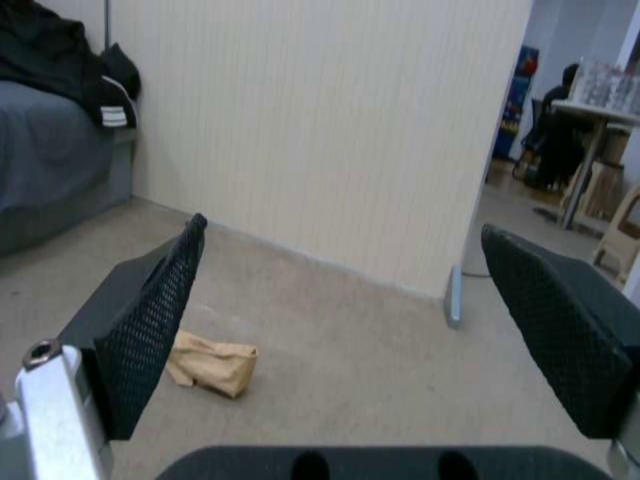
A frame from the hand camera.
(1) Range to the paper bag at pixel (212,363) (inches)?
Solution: 24.5 inches or so.
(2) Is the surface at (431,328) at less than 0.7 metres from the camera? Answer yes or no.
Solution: no
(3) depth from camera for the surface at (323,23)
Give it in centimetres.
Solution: The surface at (323,23) sits about 101.8 centimetres away.
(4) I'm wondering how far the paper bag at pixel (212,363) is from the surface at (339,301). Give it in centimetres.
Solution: Just about 46.8 centimetres.
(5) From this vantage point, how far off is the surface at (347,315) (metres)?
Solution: Its depth is about 0.957 metres.
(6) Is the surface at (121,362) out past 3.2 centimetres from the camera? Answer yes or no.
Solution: yes
